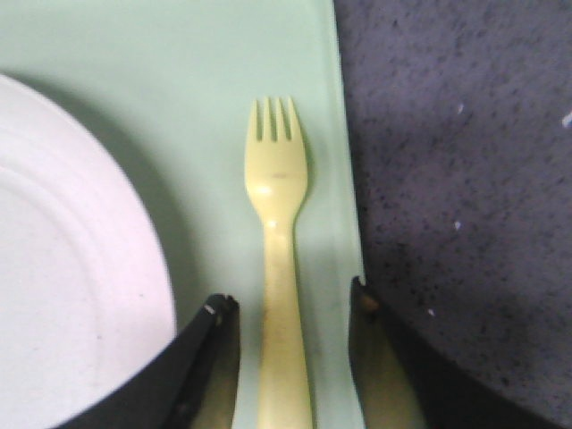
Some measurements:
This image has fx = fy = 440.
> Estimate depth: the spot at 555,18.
About 8 in
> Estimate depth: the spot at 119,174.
About 6 in
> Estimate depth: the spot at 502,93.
About 8 in
